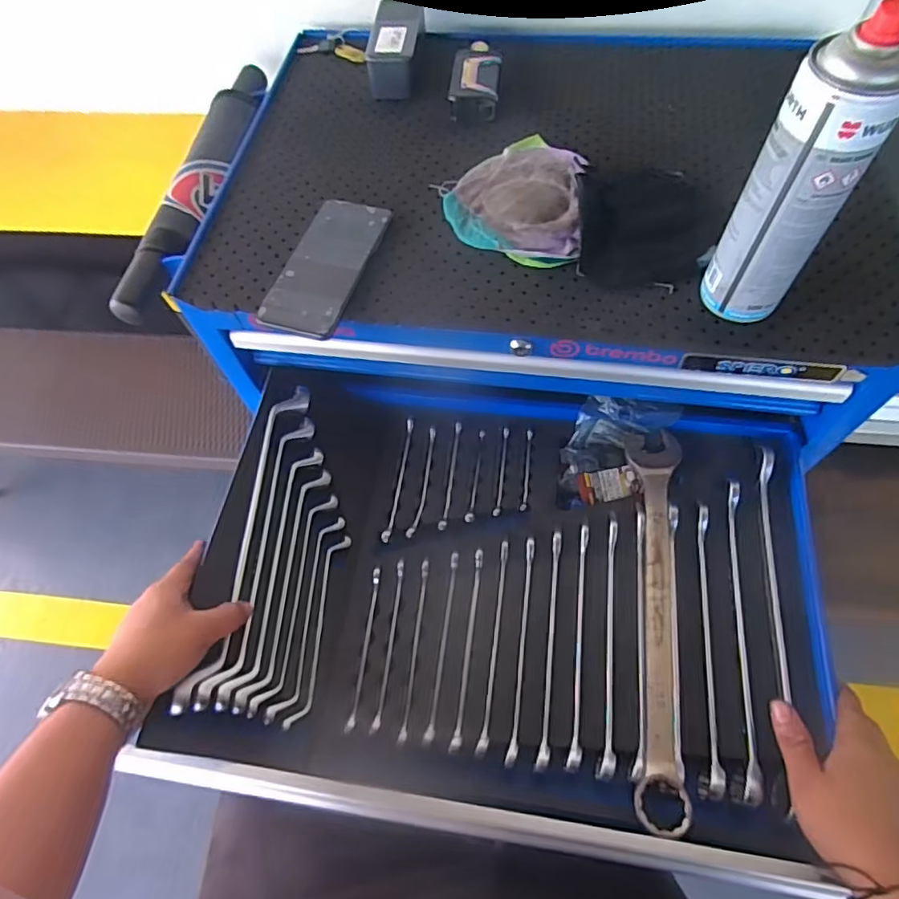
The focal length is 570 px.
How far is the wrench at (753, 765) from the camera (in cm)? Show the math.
Opposite edges: (734, 482), (753, 805)
Physical size across the view ≈ 29.2 cm
Size in pixels = √((753 - 734)² + (805 - 482)²) = 324 px
Distance = focal length · physical size / size in pixels = 570 · 29.2 / 324 = 51.4 cm
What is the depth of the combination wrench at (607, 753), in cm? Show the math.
Opposite edges: (609, 520), (606, 779)
Physical size across the view ≈ 23.8 cm
Size in pixels = √((609 - 606)² + (779 - 520)²) = 259 px
Distance = focal length · physical size / size in pixels = 570 · 23.8 / 259 = 52.4 cm
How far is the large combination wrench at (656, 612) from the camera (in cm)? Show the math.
Opposite edges: (663, 431), (671, 839)
Physical size across the view ≈ 38.0 cm
Size in pixels = √((671 - 663)² + (839 - 431)²) = 408 px
Distance = focal length · physical size / size in pixels = 570 · 38.0 / 408 = 53.1 cm
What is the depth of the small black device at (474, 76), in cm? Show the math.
Opposite edges: (478, 40), (470, 121)
Physical size across the view ≈ 9.3 cm
Size in pixels = √((478 - 470)² + (121 - 40)²) = 81 px
Distance = focal length · physical size / size in pixels = 570 · 9.3 / 81 = 65.4 cm
